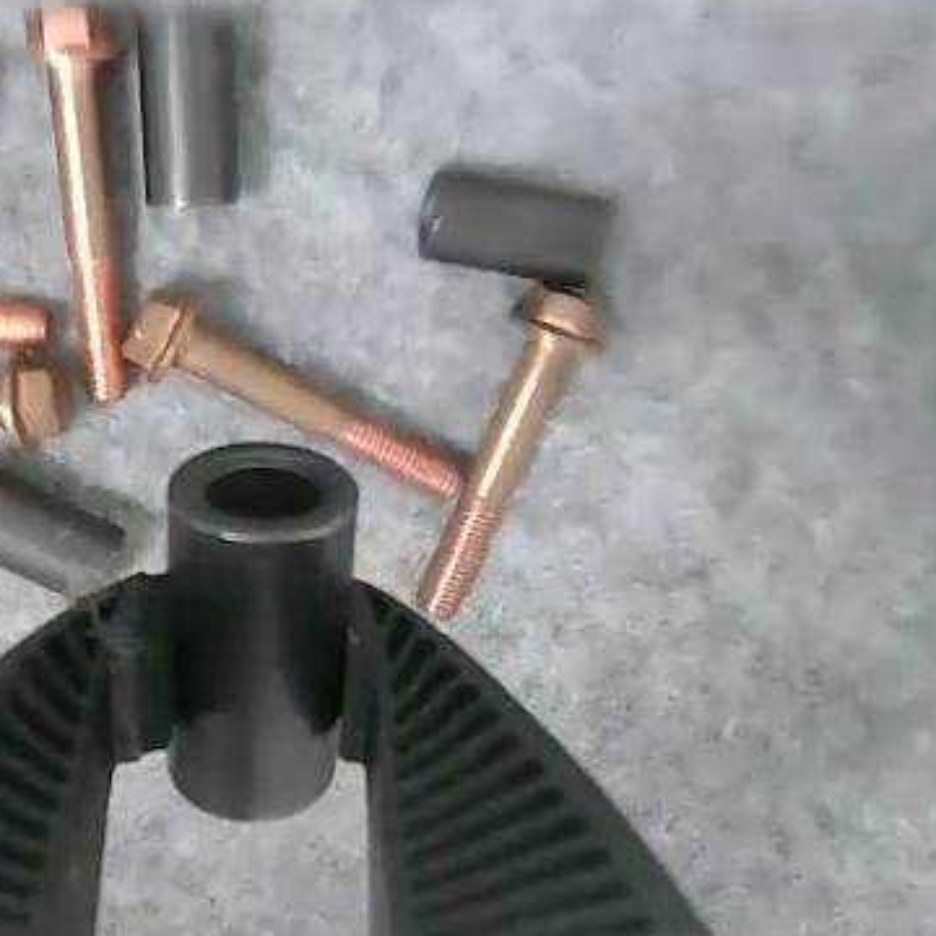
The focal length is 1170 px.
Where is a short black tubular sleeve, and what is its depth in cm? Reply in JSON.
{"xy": [248, 565], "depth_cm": 11.6}
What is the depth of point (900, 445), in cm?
25.5
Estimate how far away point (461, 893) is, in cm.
8.8
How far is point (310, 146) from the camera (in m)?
0.234
